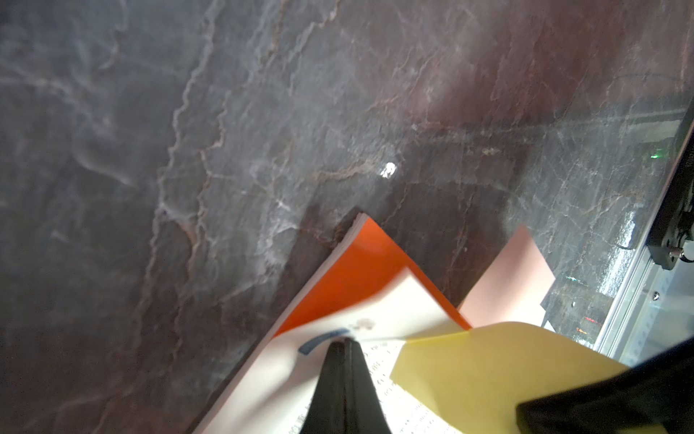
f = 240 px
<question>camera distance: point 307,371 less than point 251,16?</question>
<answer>no</answer>
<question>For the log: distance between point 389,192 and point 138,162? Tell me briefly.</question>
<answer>Going straight from point 389,192 to point 138,162 covers 8.1 centimetres.</answer>
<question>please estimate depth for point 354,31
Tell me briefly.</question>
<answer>The scene depth at point 354,31 is 8.3 centimetres.</answer>
